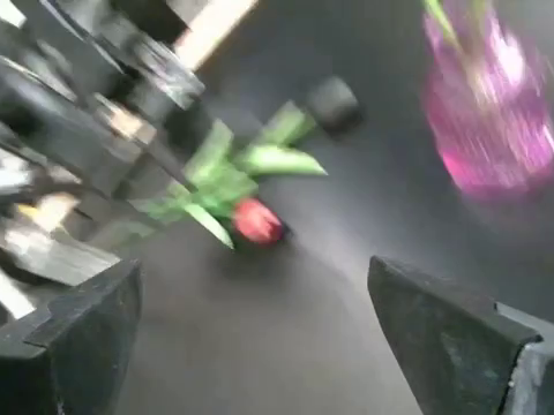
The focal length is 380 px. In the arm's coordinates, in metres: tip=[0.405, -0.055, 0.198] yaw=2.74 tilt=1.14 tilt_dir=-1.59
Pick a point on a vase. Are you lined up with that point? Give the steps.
Vase: at (487, 108)
Where the gripper would land if it went straight down: (446, 386)
Error right in the image ≈ 0.082 m
Error up in the image ≈ 0.121 m
Image right, in the arm's axes = (cos(yaw), sin(yaw)) = (cos(2.74), sin(2.74)) = (-0.920, 0.391)
Image up, in the arm's axes = (-sin(yaw), cos(yaw)) = (-0.391, -0.920)
Move = error right × image right + error up × image up = 0.082 × (-0.920, 0.391) + 0.121 × (-0.391, -0.920) = (-0.123, -0.079) m
Target = tip + move = (0.405, -0.055) + (-0.123, -0.079) = (0.282, -0.134) m
Length of the move = √((-0.123)² + (-0.079)²) = 0.146 m
Lined up (within 0.02 m)? 0.146 ≥ 0.02, so no
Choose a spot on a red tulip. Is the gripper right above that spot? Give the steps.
Red tulip: at (256, 220)
Where the gripper would land if it went straight down: (446, 386)
Error right in the image ≈ -0.112 m
Error up in the image ≈ 0.156 m
Image right, in the arm's axes = (cos(yaw), sin(yaw)) = (cos(2.74), sin(2.74)) = (-0.920, 0.391)
Image up, in the arm's axes = (-sin(yaw), cos(yaw)) = (-0.391, -0.920)
Move = error right × image right + error up × image up = -0.112 × (-0.920, 0.391) + 0.156 × (-0.391, -0.920) = (0.042, -0.187) m
Target = tip + move = (0.405, -0.055) + (0.042, -0.187) = (0.447, -0.242) m
Length of the move = √(0.042² + (-0.187)²) = 0.192 m
Lined up (within 0.02 m)? 0.192 ≥ 0.02, so no
